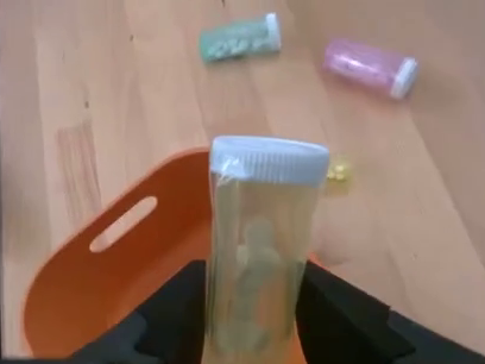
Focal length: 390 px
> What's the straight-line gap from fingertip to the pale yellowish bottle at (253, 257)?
1.9 cm
